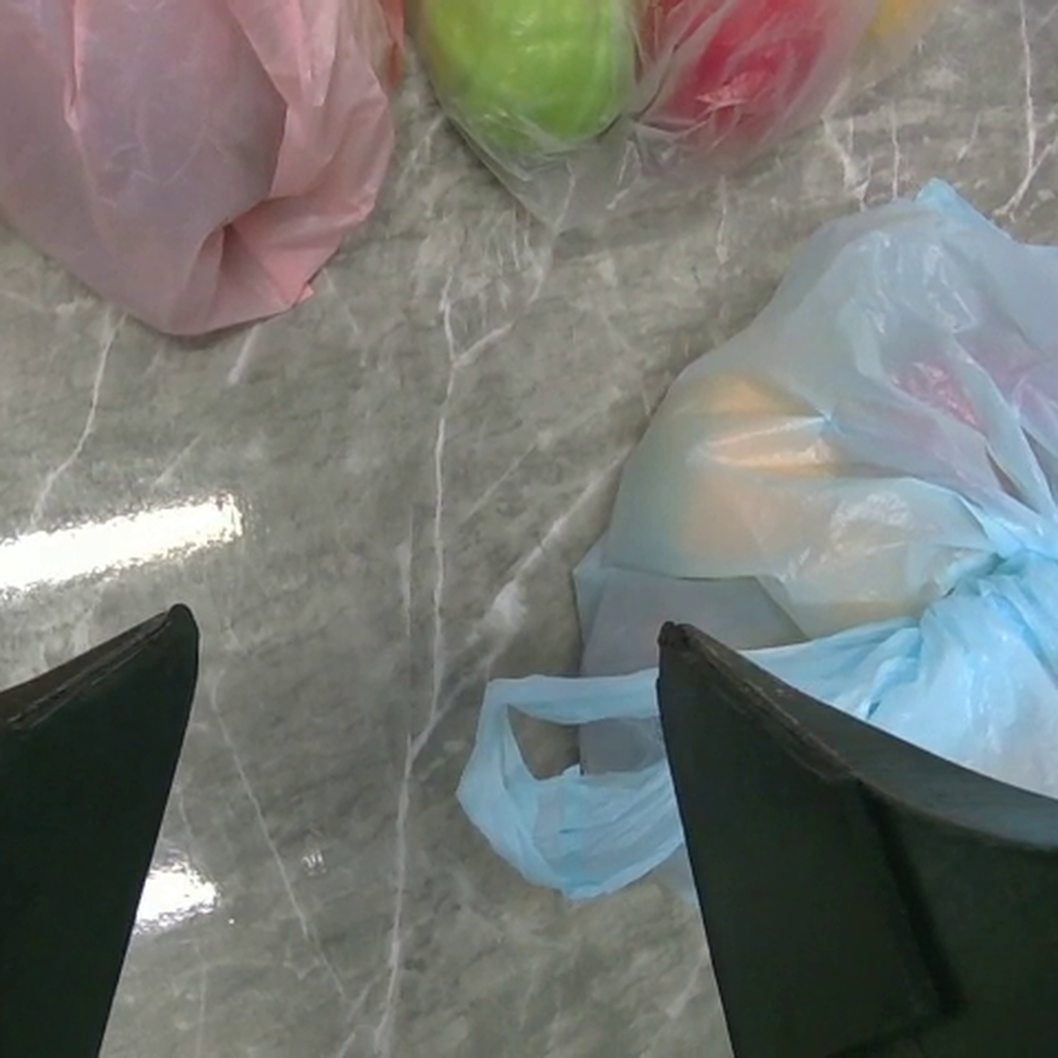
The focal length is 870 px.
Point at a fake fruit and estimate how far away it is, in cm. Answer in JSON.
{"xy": [534, 76], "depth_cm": 28.4}
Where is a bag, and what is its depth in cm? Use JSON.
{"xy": [186, 148], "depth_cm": 23.3}
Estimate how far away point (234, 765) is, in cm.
30.1
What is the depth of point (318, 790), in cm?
30.7
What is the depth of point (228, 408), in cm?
30.9
